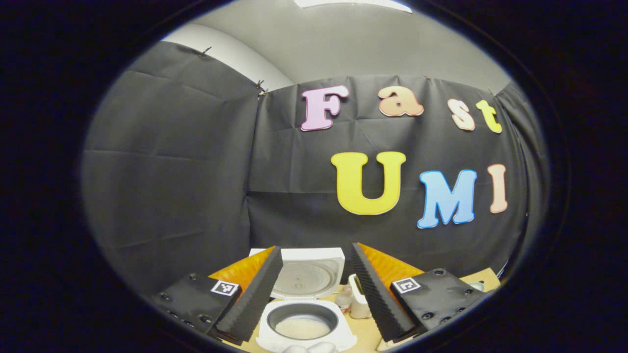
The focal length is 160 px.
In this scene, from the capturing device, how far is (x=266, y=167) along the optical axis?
3.007 feet

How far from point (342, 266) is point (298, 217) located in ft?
1.56

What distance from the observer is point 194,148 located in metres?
0.61

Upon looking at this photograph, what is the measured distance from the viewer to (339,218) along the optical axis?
75.3cm

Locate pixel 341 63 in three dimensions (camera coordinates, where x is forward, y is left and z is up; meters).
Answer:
(1.805, -0.425, 2.074)

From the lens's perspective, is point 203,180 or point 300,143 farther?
point 300,143

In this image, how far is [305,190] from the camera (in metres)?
0.82

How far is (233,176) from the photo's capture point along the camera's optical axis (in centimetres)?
84.1

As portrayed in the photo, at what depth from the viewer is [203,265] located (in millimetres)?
547

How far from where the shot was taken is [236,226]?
2.652ft

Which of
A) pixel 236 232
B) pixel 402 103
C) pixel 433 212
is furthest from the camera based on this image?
pixel 236 232

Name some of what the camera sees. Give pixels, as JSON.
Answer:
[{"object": "white chopstick holder", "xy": [359, 302]}, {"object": "bench", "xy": [366, 333]}, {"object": "inner pot", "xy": [302, 320]}]

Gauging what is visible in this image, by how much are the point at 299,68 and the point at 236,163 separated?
7.840 ft

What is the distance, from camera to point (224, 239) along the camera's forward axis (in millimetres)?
716

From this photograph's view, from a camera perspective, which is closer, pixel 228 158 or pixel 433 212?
pixel 433 212

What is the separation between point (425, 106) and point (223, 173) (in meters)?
1.24

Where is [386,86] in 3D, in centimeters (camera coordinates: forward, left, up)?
(74.4, -45.3, 66.3)

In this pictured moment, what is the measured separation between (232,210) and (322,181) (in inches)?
21.81
